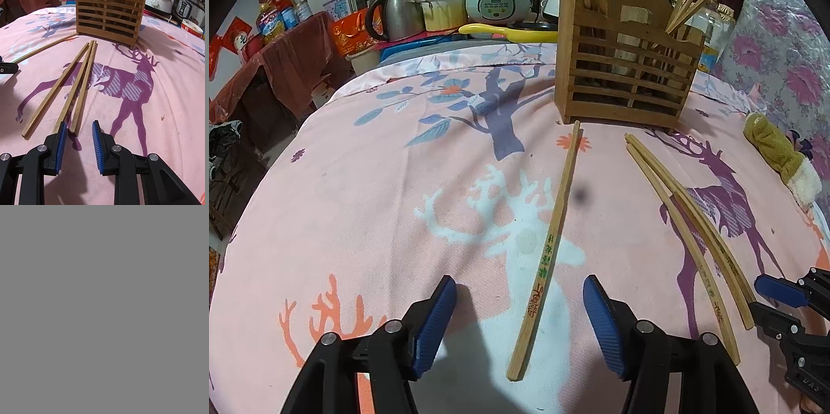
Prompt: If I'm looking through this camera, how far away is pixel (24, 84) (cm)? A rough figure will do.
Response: 15 cm.

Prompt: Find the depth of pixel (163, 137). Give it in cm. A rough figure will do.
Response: 13 cm.

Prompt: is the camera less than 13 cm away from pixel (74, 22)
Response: No.

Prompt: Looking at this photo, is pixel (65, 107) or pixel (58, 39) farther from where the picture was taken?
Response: Pixel (58, 39).

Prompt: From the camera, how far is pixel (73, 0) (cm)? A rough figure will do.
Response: 69 cm.

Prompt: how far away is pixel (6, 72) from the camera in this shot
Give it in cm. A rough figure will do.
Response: 14 cm.

